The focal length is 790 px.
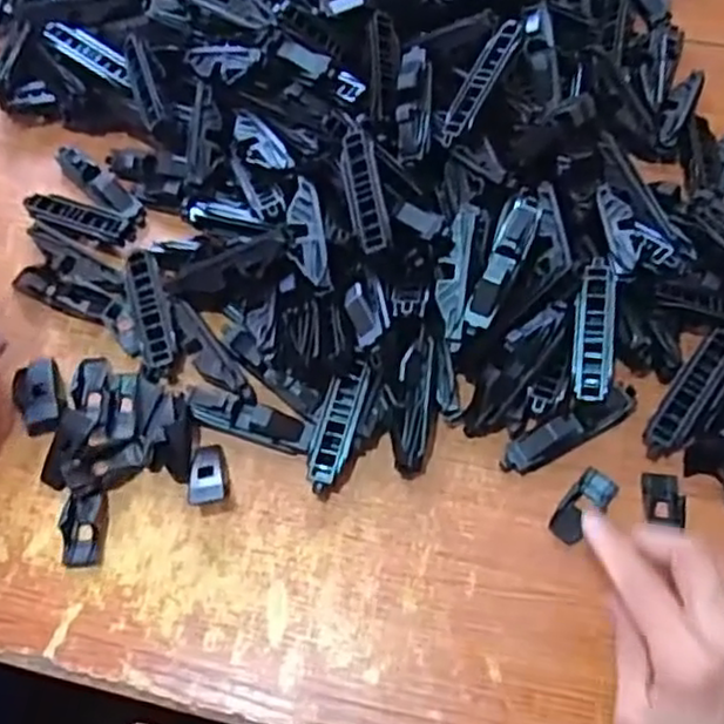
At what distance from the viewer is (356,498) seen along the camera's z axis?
413 millimetres

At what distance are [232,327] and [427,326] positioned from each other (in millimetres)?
115

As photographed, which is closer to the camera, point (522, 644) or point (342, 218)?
point (522, 644)

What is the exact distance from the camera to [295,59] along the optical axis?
46.8 centimetres

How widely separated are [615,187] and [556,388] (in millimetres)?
140

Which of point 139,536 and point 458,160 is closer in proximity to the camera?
point 139,536

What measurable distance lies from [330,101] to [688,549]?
1.041 ft

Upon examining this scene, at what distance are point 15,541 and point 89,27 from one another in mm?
340

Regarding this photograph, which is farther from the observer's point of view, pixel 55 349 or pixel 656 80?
pixel 656 80

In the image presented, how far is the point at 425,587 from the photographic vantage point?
39.1cm

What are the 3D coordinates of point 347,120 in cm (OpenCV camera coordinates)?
(-0.8, -14.2, 46.2)

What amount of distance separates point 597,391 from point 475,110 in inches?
6.82

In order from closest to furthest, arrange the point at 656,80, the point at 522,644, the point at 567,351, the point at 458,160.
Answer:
the point at 522,644
the point at 567,351
the point at 458,160
the point at 656,80

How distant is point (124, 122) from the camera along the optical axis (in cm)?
54.0

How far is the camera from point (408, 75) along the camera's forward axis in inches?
18.12

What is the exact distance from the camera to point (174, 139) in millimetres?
504

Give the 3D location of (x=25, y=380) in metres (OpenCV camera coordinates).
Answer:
(-0.185, 0.010, 0.439)

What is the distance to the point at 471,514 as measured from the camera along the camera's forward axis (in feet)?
1.335

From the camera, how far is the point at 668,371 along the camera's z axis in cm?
42.7

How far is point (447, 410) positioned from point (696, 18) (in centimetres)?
37.1

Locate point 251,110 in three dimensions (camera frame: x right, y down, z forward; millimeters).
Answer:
(-69, -157, 492)

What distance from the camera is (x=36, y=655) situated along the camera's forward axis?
381 millimetres

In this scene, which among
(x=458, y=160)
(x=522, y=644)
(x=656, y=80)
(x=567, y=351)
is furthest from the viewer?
(x=656, y=80)
